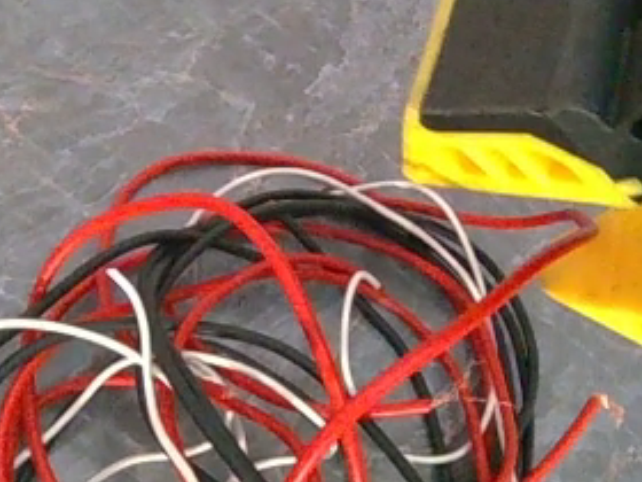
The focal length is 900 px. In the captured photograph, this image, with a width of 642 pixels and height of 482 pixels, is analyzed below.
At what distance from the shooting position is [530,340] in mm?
263

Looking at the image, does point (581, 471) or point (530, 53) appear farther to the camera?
point (581, 471)

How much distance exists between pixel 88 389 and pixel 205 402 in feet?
0.113

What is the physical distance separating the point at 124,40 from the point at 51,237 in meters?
0.084

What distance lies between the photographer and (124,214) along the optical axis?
0.769ft

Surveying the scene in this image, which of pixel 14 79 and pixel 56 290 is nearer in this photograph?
pixel 56 290

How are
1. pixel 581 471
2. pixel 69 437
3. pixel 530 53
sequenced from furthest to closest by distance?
pixel 581 471 → pixel 69 437 → pixel 530 53

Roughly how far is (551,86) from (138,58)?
0.623 feet

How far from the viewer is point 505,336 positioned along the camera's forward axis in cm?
26.3

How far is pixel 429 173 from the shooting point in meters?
0.179

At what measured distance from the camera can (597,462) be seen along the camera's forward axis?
26.0cm

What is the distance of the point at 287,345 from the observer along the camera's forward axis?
23.5cm

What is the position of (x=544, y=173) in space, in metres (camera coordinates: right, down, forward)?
(0.035, -0.011, 0.147)

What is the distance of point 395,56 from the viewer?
337 mm

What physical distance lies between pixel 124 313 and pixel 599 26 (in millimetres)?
134

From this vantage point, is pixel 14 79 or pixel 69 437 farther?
pixel 14 79

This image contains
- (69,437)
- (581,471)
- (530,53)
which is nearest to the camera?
(530,53)

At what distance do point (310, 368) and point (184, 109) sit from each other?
0.323 ft

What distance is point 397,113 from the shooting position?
0.319 m

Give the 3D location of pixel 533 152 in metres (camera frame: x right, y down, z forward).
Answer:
(0.032, -0.013, 0.142)

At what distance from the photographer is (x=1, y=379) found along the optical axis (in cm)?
20.5

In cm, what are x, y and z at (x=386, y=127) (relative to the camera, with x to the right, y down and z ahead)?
(2.2, -3.8, 31.3)

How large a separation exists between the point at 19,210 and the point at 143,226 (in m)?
0.034
